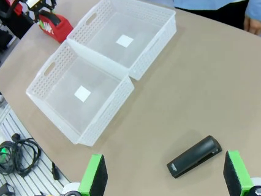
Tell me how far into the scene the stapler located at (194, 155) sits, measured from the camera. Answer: Estimated at 42.5 cm.
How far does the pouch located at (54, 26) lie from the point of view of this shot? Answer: The pouch located at (54, 26) sits about 70.3 cm away.
